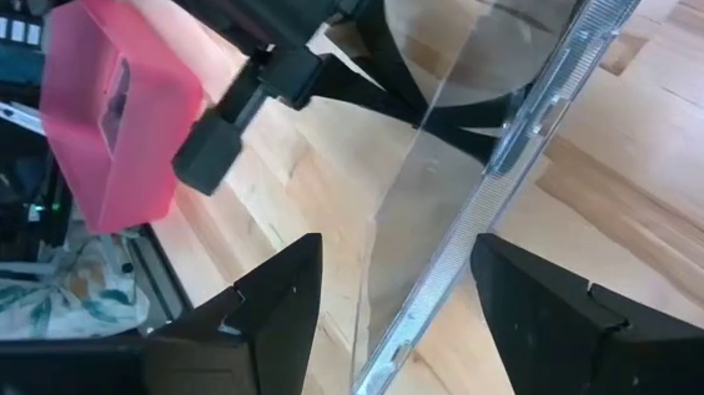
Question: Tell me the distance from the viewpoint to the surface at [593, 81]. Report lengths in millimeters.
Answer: 165 mm

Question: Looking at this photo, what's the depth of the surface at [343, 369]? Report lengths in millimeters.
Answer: 274 mm

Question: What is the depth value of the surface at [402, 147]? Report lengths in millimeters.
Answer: 234 mm

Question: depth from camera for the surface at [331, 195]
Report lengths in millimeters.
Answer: 275 mm

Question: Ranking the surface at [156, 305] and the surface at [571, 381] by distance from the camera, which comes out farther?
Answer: The surface at [156, 305]

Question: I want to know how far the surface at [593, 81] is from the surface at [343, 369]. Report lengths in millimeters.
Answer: 224 mm

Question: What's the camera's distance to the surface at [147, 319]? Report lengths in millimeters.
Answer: 2582 mm

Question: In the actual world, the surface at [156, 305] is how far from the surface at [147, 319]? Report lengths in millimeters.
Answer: 178 mm

